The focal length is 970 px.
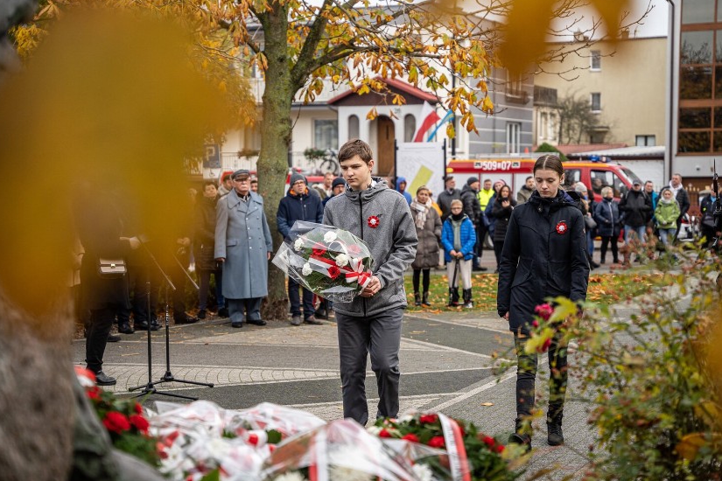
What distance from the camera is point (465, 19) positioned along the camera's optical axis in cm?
125

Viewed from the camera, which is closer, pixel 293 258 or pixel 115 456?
pixel 115 456

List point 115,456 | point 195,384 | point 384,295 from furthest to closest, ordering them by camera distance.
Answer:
point 195,384, point 384,295, point 115,456

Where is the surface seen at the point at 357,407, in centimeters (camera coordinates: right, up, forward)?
(-2, -113, 654)

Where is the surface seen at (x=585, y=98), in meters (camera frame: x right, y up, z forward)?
(0.31, 0.20, 1.34)

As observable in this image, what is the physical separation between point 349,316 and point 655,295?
3.30m

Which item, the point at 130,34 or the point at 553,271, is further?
the point at 553,271

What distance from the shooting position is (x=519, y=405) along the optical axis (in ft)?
22.6

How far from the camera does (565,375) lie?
4.92 m

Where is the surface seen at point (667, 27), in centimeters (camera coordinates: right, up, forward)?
(37, 26, 116)

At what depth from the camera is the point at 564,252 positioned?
7012mm

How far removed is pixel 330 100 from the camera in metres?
55.5

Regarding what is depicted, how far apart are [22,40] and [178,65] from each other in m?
0.57

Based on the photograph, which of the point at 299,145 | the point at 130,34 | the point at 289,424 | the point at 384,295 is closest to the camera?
the point at 130,34

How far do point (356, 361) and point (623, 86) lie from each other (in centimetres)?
548

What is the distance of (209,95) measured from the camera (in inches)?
45.6

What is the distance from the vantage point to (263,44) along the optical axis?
14696 millimetres

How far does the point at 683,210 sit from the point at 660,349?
2411 centimetres

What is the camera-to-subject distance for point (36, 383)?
172 cm

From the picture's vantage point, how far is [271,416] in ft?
11.3

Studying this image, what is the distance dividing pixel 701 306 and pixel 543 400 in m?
0.71

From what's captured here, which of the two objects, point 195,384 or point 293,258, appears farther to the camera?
point 195,384

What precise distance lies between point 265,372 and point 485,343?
3487mm
